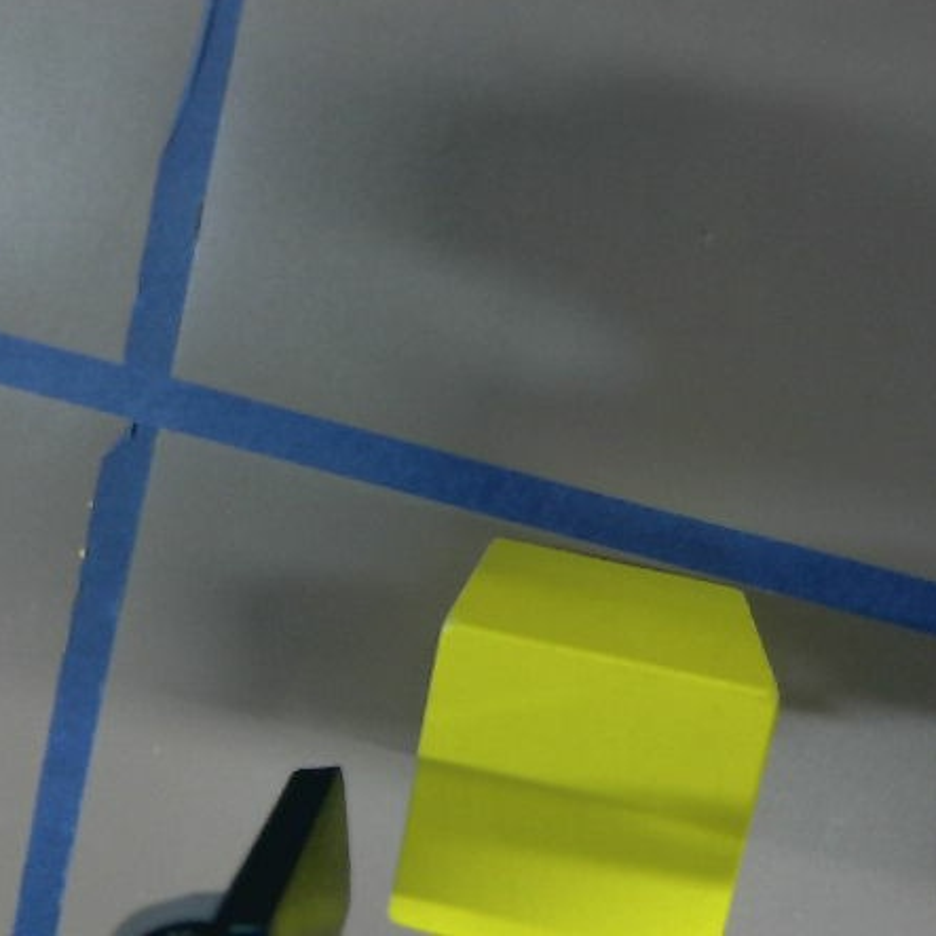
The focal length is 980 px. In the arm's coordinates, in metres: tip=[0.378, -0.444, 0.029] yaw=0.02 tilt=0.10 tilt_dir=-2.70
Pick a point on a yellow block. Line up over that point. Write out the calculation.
Yellow block: at (588, 757)
Where the gripper would land: (637, 783)
Error right in the picture ≈ -0.006 m
Error up in the picture ≈ 0.014 m
Picture right, in the arm's axes = (cos(yaw), sin(yaw)) = (cos(0.02), sin(0.02)) = (1.000, 0.020)
Picture up, in the arm's axes = (-sin(yaw), cos(yaw)) = (-0.020, 1.000)
Move = error right × picture right + error up × picture up = -0.006 × (1.000, 0.020) + 0.014 × (-0.020, 1.000) = (-0.006, 0.014) m
Target = tip + move = (0.378, -0.444) + (-0.006, 0.014) = (0.372, -0.430) m
Length of the move = √((-0.006)² + 0.014²) = 0.015 m
Already lined up (within 0.02 m)? 0.015 < 0.02, so yes
